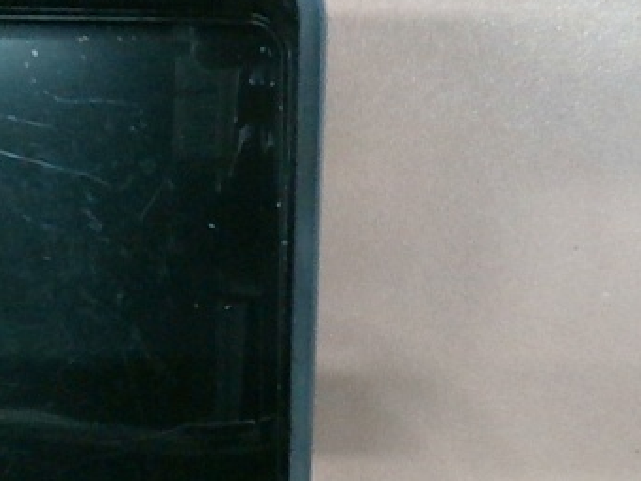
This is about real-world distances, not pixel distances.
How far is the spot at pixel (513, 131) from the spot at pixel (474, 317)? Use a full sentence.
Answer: distance from the spot at pixel (513, 131) to the spot at pixel (474, 317) is roughly 5.7 centimetres
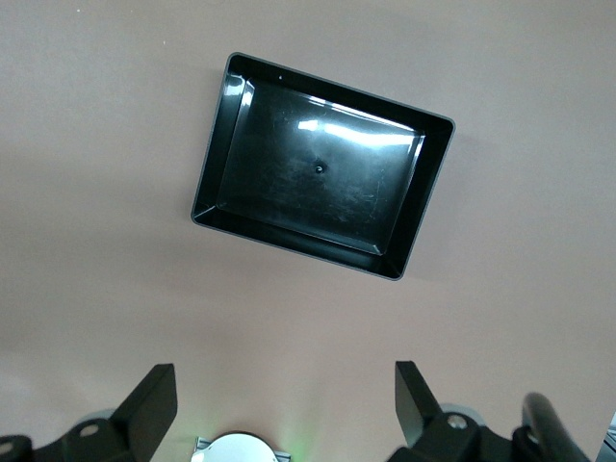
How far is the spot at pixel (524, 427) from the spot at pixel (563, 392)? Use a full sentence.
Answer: distance from the spot at pixel (524, 427) to the spot at pixel (563, 392) is roughly 76.0 centimetres
